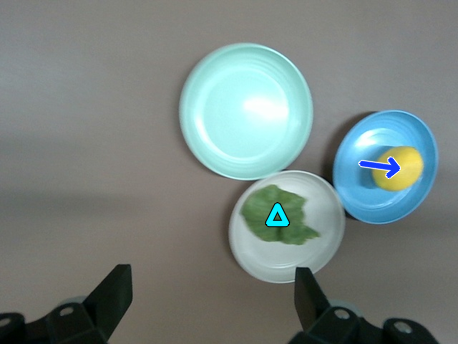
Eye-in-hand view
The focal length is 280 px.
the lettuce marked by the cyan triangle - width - 4 inches.
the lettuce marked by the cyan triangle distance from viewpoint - 18 inches.
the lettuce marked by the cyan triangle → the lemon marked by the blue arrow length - 8 inches.
